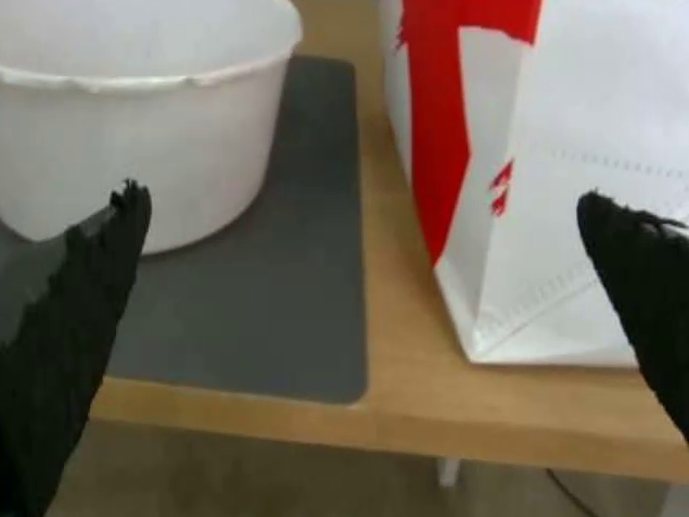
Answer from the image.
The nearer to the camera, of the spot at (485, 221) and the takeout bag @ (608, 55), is the takeout bag @ (608, 55).
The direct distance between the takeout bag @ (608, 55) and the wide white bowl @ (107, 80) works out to 229 millimetres.
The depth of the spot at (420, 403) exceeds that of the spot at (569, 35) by 52 millimetres.
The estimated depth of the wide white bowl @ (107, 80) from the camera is 246 millimetres.
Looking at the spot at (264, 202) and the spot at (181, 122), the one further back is the spot at (264, 202).
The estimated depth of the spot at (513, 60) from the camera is 234 millimetres.
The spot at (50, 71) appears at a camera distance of 405 millimetres.
